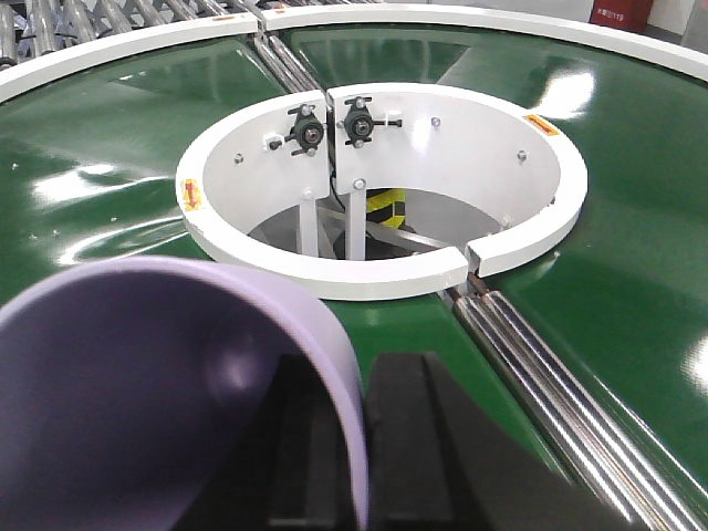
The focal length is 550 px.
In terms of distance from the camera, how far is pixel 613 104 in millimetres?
1096

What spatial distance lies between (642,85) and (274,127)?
0.78 meters

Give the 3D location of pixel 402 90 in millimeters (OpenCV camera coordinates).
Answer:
(97, -308, 1074)

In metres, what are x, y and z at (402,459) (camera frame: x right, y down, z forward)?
(0.007, 0.030, 0.079)

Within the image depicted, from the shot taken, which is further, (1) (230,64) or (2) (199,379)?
(1) (230,64)

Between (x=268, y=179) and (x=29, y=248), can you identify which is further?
(x=268, y=179)

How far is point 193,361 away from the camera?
17.2 centimetres

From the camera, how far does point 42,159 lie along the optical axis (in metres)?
0.94

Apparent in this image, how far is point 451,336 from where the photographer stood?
24.61 inches

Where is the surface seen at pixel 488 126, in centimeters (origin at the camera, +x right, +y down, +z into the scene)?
(25.3, -22.5, 102.0)

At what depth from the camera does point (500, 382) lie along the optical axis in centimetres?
57.6

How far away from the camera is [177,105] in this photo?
3.615 ft

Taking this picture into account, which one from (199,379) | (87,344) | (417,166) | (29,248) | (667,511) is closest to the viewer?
(87,344)

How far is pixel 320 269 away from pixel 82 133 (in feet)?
2.04

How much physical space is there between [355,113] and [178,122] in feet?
1.11

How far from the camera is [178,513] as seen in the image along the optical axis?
15.1cm

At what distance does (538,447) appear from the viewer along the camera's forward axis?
20.37 inches

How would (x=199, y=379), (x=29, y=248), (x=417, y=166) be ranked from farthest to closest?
(x=417, y=166), (x=29, y=248), (x=199, y=379)

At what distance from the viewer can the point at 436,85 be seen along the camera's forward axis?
1080 millimetres

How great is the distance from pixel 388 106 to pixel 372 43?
374mm

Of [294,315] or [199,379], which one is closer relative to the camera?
[294,315]

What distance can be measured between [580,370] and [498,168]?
52.3 centimetres

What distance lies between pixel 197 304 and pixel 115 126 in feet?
3.24
